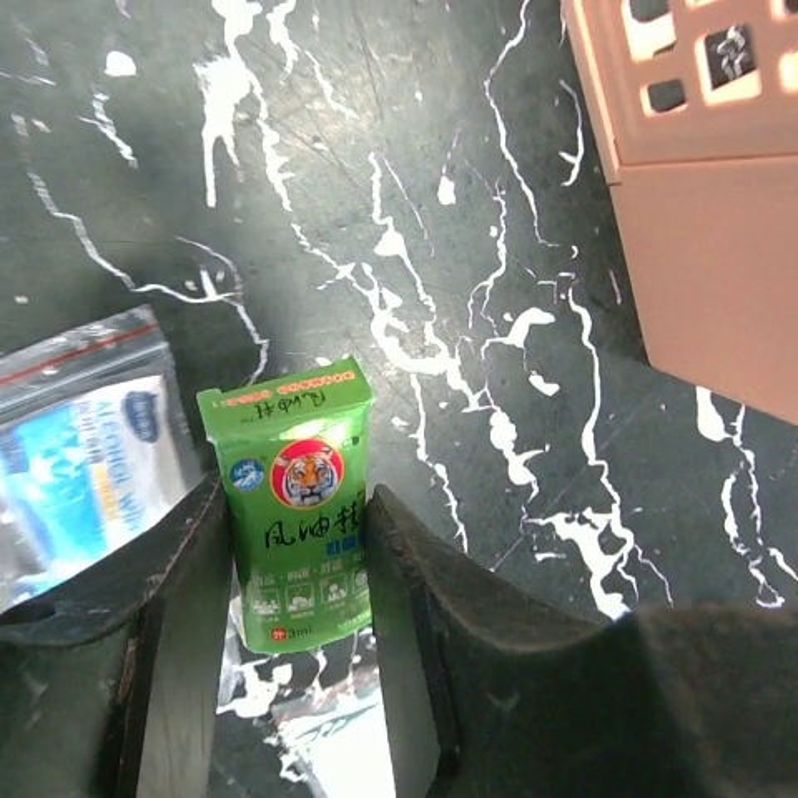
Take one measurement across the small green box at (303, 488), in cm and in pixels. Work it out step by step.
True size ~ 6.0 cm
Edges: (282, 377), (332, 639)
Size in pixels = sqrt((332 - 282)**2 + (639 - 377)**2) = 267 px
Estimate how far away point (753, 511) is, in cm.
23.7
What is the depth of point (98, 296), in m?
0.174
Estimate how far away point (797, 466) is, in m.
0.233
